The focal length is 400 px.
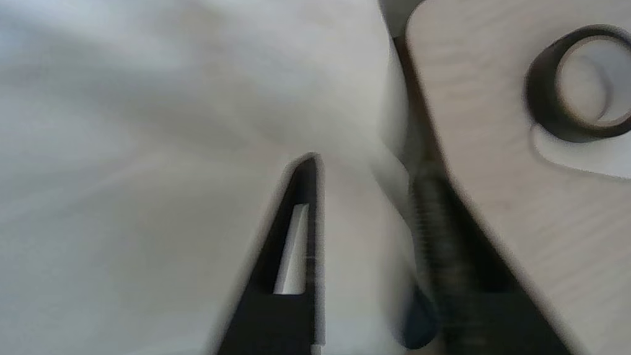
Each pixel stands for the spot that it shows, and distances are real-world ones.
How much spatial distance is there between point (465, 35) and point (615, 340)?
18.9 cm

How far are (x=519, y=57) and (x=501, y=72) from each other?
0.01 meters

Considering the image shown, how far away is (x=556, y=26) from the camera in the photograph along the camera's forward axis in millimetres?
208

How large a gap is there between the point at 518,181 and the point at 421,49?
3.39 inches

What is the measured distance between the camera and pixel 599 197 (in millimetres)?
208

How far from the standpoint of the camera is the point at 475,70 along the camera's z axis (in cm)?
20.5

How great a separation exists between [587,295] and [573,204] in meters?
0.05

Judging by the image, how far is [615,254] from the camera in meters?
0.21

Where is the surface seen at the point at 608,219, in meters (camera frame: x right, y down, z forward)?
(0.160, 0.023, 0.208)

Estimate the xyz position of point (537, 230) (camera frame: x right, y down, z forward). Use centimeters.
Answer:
(11.9, 2.8, 20.6)

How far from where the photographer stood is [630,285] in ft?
0.69

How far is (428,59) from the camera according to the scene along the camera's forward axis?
20.3 cm

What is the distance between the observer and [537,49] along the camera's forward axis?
0.683 feet

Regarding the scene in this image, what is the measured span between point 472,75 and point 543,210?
3.20 inches

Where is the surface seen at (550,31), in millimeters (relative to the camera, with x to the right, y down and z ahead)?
(125, -78, 208)

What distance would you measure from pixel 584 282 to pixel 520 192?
0.06m

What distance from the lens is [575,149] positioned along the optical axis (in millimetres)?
207

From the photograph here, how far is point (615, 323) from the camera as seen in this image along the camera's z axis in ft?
0.69
